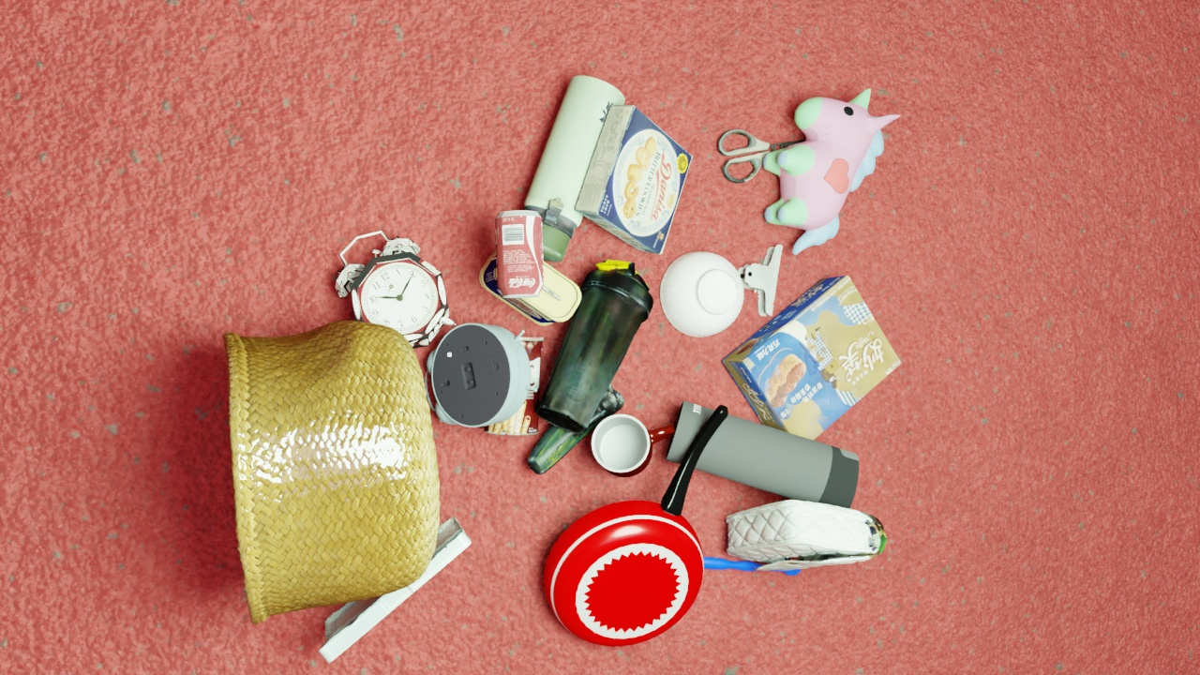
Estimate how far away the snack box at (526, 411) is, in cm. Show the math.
Endpoints: (541, 337), (507, 435)
Physical span ~ 13.0 cm
Span in pixels = sqrt((541 - 507)**2 + (435 - 337)**2) = 104 px
Focal length ~ 860 px
Depth = focal length * physical span / span in pixels = 860 * 13.0 / 104 = 107.5 cm
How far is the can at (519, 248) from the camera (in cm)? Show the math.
Endpoints: (518, 209), (520, 297)
Physical span ~ 10.1 cm
Span in pixels = sqrt((520 - 518)**2 + (297 - 209)**2) = 88 px
Depth = focal length * physical span / span in pixels = 860 * 10.1 / 88 = 98.7 cm
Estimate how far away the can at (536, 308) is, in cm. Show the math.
Endpoints: (488, 258), (574, 314)
Physical span ~ 12.7 cm
Span in pixels = sqrt((574 - 488)**2 + (314 - 258)**2) = 103 px
Depth = focal length * physical span / span in pixels = 860 * 12.7 / 103 = 106.0 cm
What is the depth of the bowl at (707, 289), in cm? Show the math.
Endpoints: (701, 251), (701, 337)
Physical span ~ 11.6 cm
Span in pixels = 337 - 251 = 86 px
Depth = focal length * physical span / span in pixels = 860 * 11.6 / 86 = 116.0 cm
